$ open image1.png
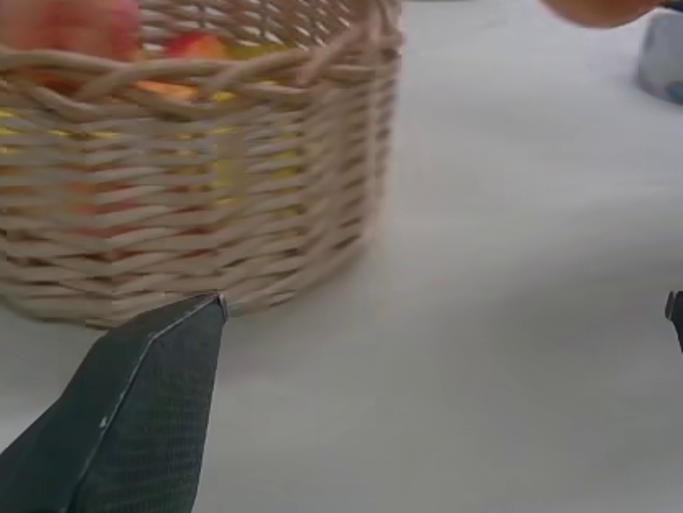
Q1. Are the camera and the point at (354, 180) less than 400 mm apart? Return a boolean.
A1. true

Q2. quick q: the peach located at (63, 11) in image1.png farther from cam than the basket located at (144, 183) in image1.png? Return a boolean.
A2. true

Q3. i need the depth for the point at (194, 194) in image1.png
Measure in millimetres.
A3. 206 mm

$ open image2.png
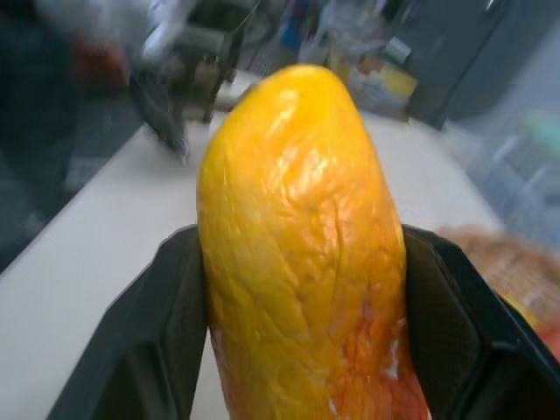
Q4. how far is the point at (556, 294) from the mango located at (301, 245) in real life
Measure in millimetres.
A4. 310 mm

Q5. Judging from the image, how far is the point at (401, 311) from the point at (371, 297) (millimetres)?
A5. 11 mm

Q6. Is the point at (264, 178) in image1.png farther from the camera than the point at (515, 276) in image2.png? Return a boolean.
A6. false

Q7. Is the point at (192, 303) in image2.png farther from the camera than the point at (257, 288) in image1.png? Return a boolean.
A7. false

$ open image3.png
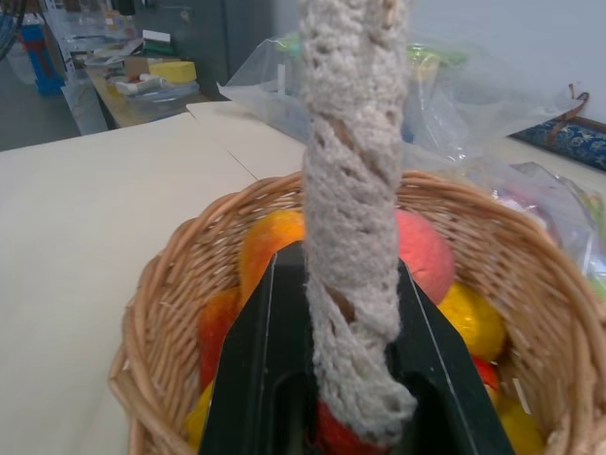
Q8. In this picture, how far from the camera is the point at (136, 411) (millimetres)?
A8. 117 mm

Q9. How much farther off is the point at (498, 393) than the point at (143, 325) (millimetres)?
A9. 40 mm

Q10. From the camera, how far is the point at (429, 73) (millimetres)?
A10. 408 mm

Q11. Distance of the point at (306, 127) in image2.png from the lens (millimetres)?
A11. 72 mm

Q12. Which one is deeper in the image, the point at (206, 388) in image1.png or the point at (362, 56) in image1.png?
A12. the point at (362, 56) in image1.png

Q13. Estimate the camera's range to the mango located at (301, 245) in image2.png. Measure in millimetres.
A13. 65 mm

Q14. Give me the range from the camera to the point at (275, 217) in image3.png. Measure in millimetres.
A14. 204 mm

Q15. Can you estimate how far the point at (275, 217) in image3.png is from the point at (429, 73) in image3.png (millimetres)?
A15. 299 mm

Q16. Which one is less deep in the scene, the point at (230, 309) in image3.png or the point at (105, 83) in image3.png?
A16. the point at (230, 309) in image3.png

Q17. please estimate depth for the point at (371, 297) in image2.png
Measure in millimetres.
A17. 70 mm

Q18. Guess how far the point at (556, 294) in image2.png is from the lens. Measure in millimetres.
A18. 273 mm

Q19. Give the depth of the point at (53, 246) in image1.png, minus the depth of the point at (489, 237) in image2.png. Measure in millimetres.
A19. -58 mm

